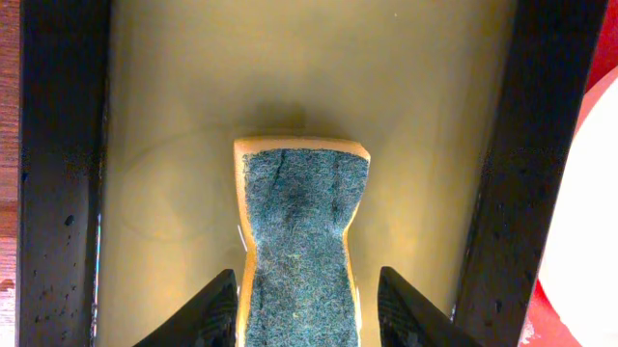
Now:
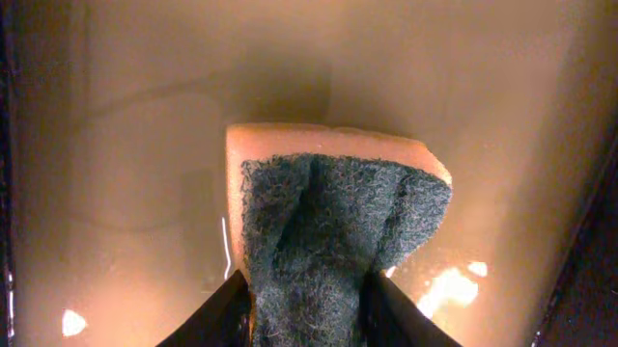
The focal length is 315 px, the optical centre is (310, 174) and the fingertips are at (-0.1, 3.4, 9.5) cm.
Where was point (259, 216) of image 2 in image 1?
[254, 185]
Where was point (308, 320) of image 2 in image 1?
[287, 253]
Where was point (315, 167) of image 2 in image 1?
[284, 154]
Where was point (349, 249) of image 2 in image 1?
[308, 203]
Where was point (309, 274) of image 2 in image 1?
[286, 222]
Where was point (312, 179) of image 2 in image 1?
[282, 162]
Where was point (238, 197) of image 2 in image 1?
[241, 177]
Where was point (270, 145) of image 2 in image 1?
[259, 146]
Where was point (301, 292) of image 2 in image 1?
[282, 235]
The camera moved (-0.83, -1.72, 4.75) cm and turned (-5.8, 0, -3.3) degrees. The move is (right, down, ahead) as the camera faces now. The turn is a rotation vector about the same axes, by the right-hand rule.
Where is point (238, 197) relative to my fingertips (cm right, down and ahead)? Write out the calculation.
Same point in image 1: (241, 177)
Lens distortion: small
Corrected for the turn = (241, 177) rotated by (5.8, 0, 3.3) degrees = (242, 141)
Parallax in y = 141 - 197 = -56 px
Pixels from centre = 141 - 174 = -33 px
Depth = (focal length * move down - pixels from centre * move ahead) / parallax = (315 * (-1.72) - (-33) * 4.75) / (-56) = (-541.8 - (-156.75)) / (-56) = -385.05 / (-56) = 6.9 cm
Right of the camera = (x - centre x) * depth / focal length = (238 - 310) * 6.9 / 315 = -1.6 cm
Down from the camera = (y - centre y) * depth / focal length = (197 - 174) * 6.9 / 315 = 0.5 cm
Offset = (right, down, depth) - fingertips = (-1.6, 0.5, 6.9) - (-0.1, 3.4, 9.5) = (-1.5, -2.9, -2.6) cm
Between the fingers? no
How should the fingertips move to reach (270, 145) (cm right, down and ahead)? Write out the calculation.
Same point in image 1: (259, 146)
Lens distortion: small
Corrected for the turn = (259, 146) rotated by (5.8, 0, 3.3) degrees = (261, 111)
Parallax in y = 111 - 145 = -34 px
Pixels from centre = 111 - 174 = -63 px
Depth = (focal length * move down - pixels from centre * move ahead) / parallax = (315 * (-1.72) - (-63) * 4.75) / (-34) = (-541.8 - (-299.25)) / (-34) = -242.55 / (-34) = 7.1 cm
Right of the camera = (x - centre x) * depth / focal length = (270 - 310) * 7.1 / 315 = -0.9 cm
Down from the camera = (y - centre y) * depth / focal length = (145 - 174) * 7.1 / 315 = -0.7 cm
Offset = (right, down, depth) - fingertips = (-0.9, -0.7, 7.1) - (-0.1, 3.4, 9.5) = (-0.8, -4.1, -2.4) cm
Between the fingers? no
